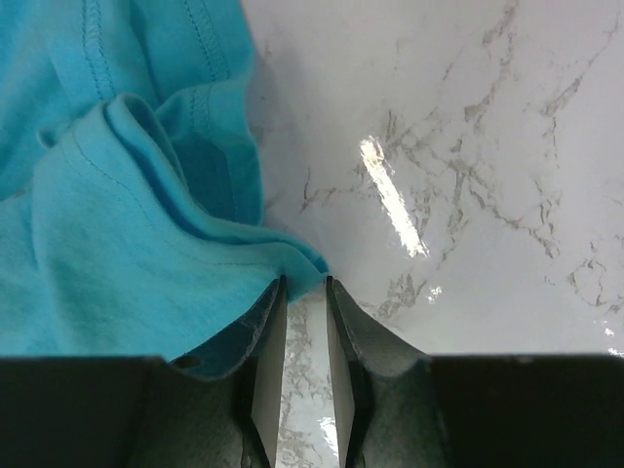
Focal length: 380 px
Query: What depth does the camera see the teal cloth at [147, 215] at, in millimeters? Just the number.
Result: 127
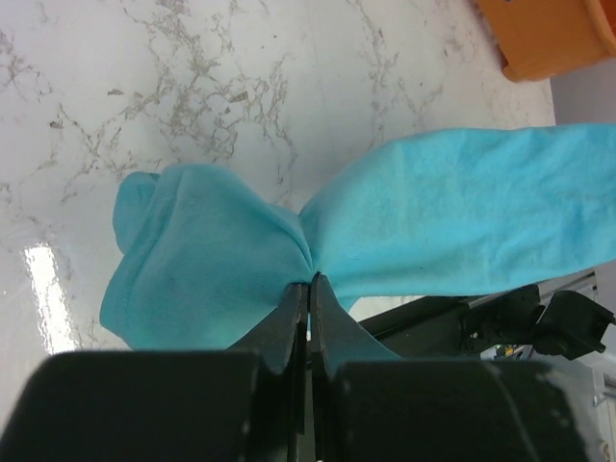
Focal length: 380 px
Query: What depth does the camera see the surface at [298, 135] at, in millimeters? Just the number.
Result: 463
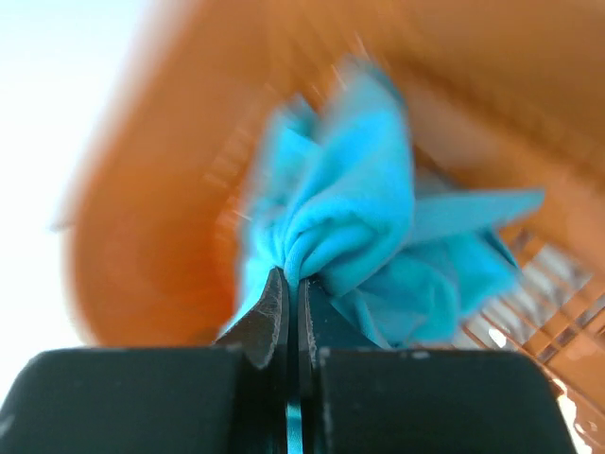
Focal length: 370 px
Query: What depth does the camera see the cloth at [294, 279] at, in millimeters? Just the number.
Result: 130
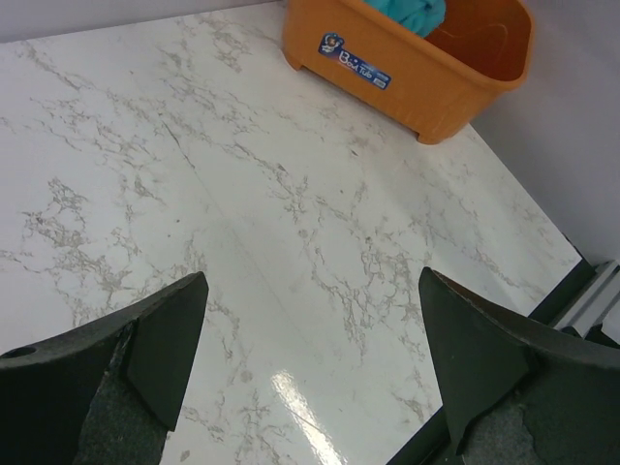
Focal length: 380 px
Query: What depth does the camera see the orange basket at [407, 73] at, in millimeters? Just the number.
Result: 549
